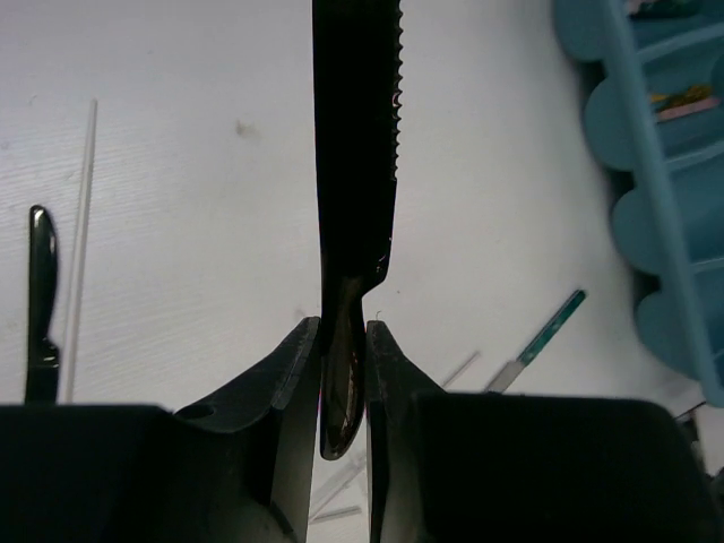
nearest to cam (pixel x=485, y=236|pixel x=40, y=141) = Pixel x=40, y=141.
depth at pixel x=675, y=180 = 542 mm.
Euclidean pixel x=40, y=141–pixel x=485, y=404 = 380 mm.
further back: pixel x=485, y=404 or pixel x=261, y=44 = Pixel x=261, y=44.
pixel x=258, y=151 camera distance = 368 mm.
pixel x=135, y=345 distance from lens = 335 mm.
